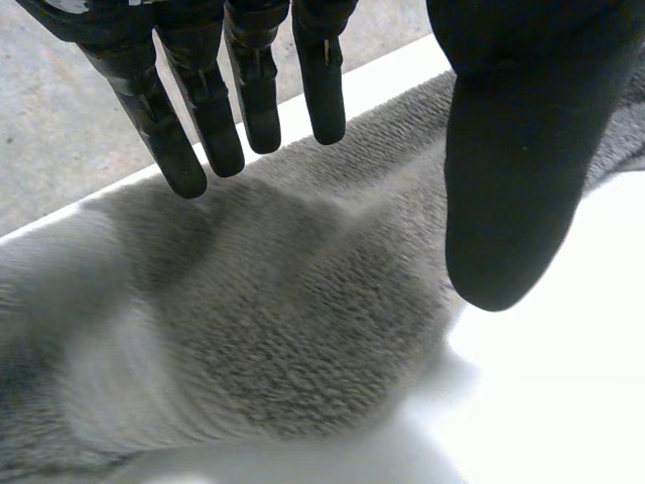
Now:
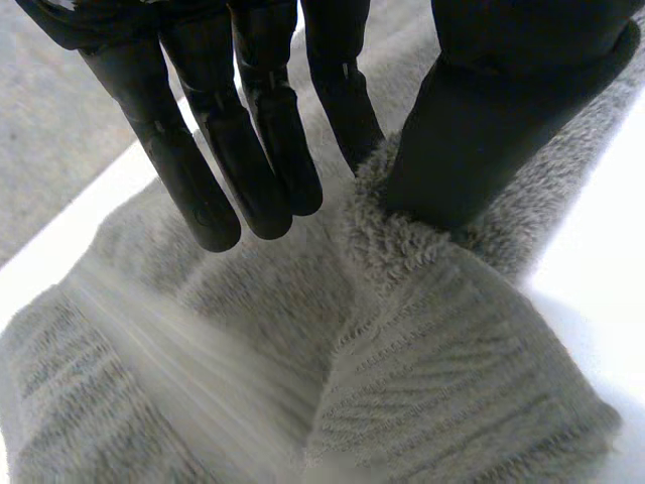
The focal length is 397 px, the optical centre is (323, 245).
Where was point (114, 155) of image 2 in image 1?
[107, 182]
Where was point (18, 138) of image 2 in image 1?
[14, 143]
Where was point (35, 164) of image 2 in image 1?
[23, 172]
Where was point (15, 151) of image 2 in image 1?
[7, 155]
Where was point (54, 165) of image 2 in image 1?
[42, 177]
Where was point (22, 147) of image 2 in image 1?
[15, 152]
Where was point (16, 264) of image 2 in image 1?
out of view
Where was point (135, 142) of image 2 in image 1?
[133, 175]
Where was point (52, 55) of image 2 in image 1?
[77, 76]
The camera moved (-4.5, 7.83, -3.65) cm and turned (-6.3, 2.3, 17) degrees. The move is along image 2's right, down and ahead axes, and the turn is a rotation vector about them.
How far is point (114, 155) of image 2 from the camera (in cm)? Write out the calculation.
Match in image 1: (107, 182)
Lens distortion: small
With the camera's turn undone = (107, 182) rotated by (6.3, -2.3, -17) degrees = (67, 207)
Parallax in y = 207 - 155 = 52 px
Pixels from centre = 207 - 245 = -38 px
Depth = (focal length * move down - pixels from centre * move ahead) / parallax = (397 * 7.83 - (-38) * (-3.65)) / 52 = (3108.51 - 138.7) / 52 = 2969.81 / 52 = 57.1 cm
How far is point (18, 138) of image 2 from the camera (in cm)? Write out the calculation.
Match in image 1: (14, 143)
Lens distortion: small
With the camera's turn undone = (14, 143) rotated by (6.3, -2.3, -17) degrees = (-44, 196)
Parallax in x = -44 - 18 = -62 px
Pixels from centre = -44 - 323 = -367 px
Depth = (focal length * move right - pixels from centre * move ahead) / parallax = (397 * (-4.5) - (-367) * (-3.65)) / (-62) = (-1786.5 - 1339.55) / (-62) = -3126.05 / (-62) = 50.4 cm
